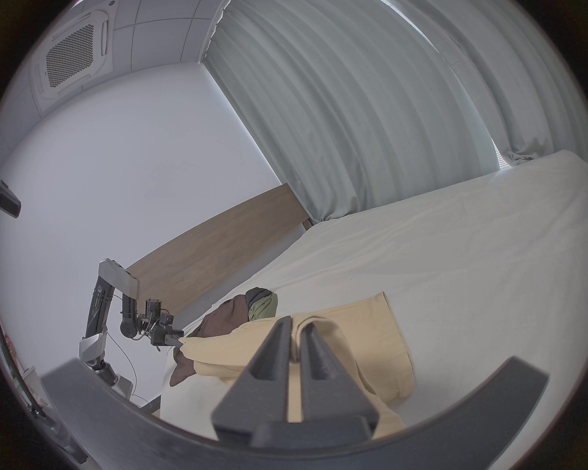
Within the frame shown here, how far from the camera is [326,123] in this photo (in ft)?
3.018

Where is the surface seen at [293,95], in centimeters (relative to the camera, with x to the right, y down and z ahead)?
(0.5, -102.9, 93.4)

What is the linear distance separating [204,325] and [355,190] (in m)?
1.174

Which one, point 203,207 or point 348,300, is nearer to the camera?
point 348,300

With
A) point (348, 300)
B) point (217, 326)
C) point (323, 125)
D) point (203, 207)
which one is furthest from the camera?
point (203, 207)

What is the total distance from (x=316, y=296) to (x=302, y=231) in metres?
1.028

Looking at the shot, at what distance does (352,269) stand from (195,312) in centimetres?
95.2

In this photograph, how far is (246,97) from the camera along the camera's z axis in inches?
45.49

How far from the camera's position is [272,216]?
1.296m

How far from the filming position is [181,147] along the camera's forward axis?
1009 mm

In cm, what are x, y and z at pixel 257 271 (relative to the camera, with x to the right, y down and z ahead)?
(-26.4, 26.2, 114.6)

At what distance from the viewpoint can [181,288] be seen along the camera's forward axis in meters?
0.823

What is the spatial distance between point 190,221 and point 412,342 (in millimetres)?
1250

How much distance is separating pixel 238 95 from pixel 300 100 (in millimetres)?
715

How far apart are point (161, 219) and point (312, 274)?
103.6cm

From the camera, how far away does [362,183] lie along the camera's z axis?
104.0cm

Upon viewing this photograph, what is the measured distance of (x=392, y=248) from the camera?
48.4cm

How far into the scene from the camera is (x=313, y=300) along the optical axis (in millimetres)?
473

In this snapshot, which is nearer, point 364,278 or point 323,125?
point 364,278

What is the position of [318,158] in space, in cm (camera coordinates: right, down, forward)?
(19.3, -58.1, 112.3)

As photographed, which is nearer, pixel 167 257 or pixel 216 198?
pixel 167 257

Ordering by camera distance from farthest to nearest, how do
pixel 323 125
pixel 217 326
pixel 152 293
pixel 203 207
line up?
1. pixel 203 207
2. pixel 323 125
3. pixel 152 293
4. pixel 217 326

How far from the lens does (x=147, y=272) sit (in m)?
0.731
